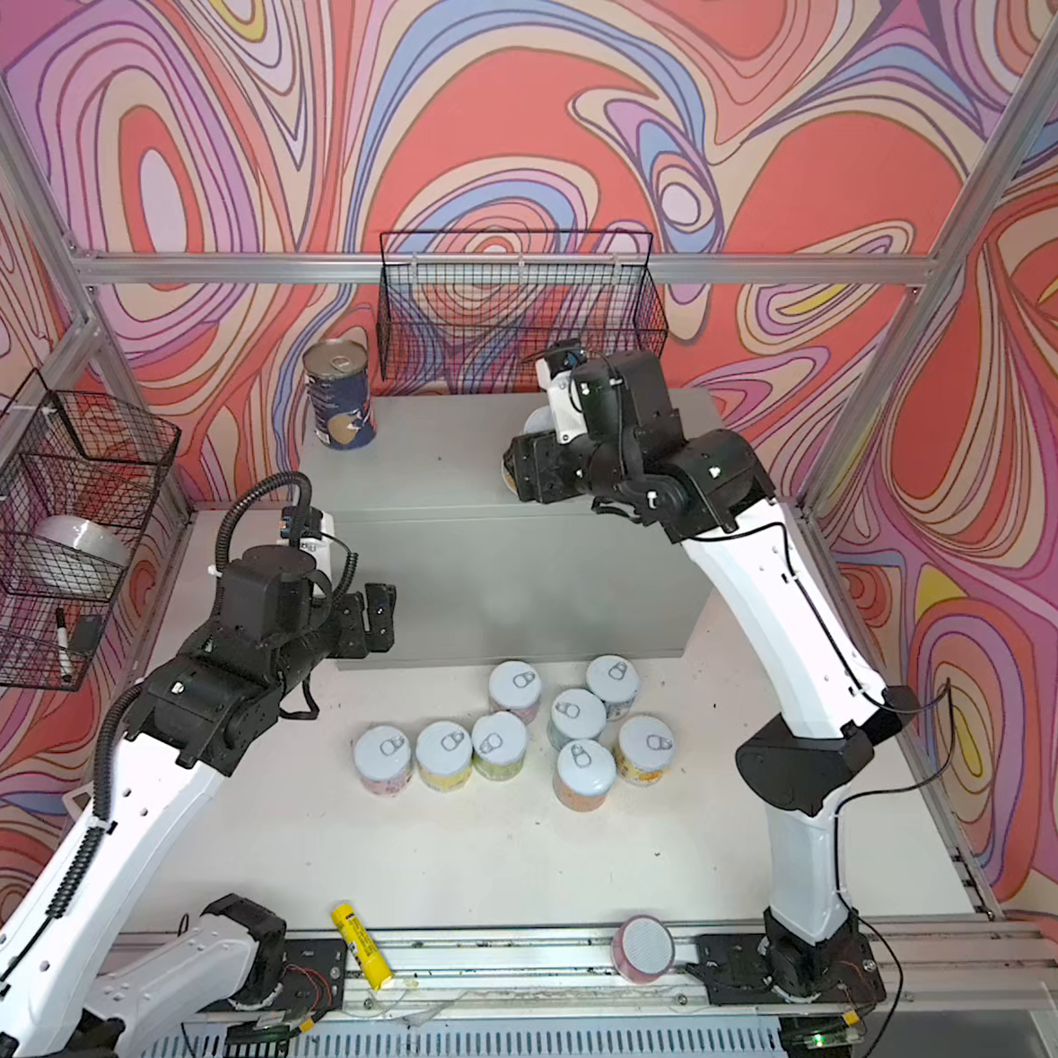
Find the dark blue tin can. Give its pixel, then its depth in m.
(336, 370), 0.734 m
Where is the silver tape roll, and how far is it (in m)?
(80, 554), 0.714 m
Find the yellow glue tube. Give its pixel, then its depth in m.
(377, 971), 0.739 m
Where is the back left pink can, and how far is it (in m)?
(515, 686), 0.929 m
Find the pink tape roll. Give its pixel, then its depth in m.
(643, 947), 0.728 m
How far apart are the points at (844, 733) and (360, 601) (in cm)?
40.7
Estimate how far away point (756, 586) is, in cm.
48.7
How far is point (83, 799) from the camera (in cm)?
84.6
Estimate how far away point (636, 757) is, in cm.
86.8
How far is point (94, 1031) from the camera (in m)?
0.440
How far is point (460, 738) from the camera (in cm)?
87.5
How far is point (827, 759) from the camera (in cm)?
47.8
